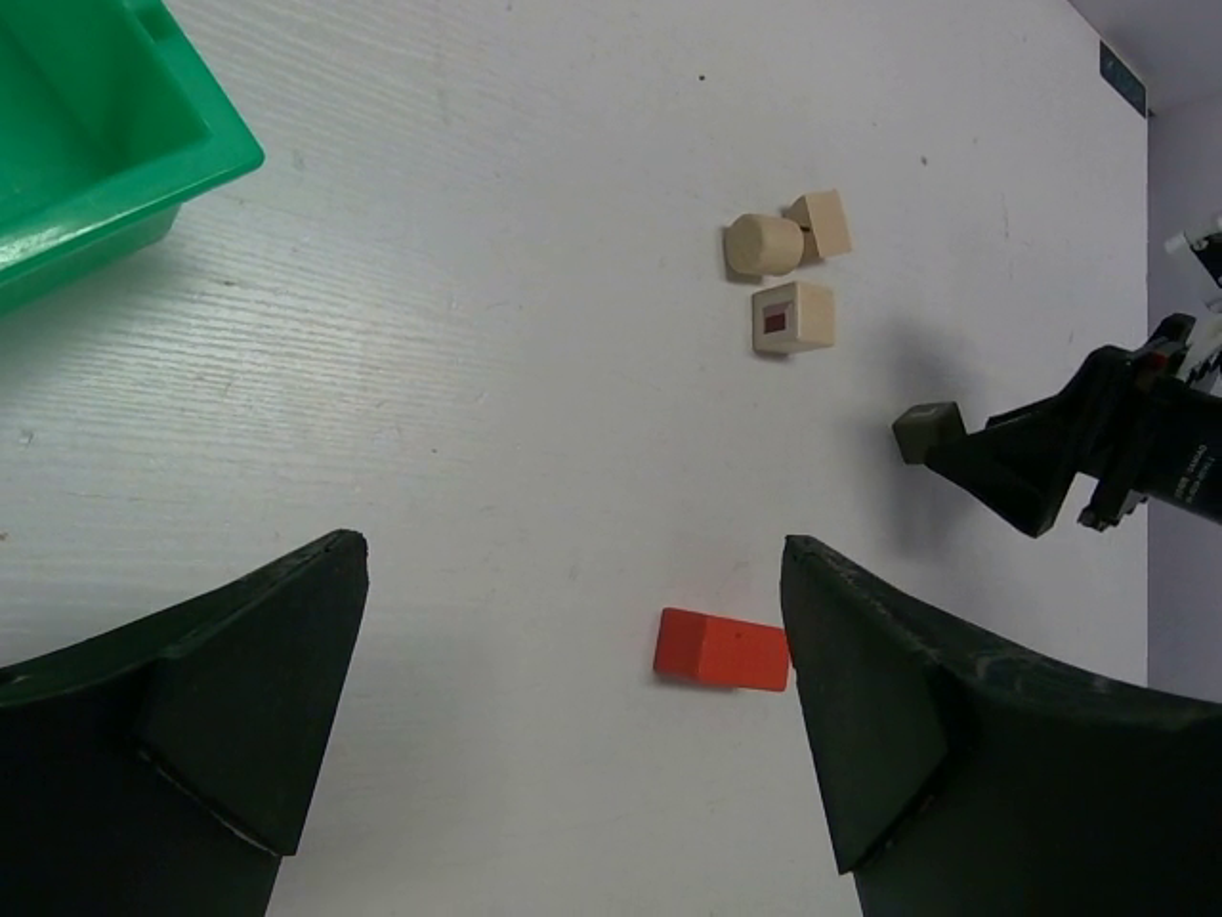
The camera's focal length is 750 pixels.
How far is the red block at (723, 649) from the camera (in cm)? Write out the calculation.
Real size ≈ 2.9 cm
Edge pixels: (717, 684), (730, 619)
Apparent size = √((730 - 717)² + (684 - 619)²) = 66 px
Depth = focal length × real size / apparent size = 750 × 2.9 / 66 = 33.0 cm
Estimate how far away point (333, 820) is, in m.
0.263
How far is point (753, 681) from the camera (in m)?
0.345
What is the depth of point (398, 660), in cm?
27.8
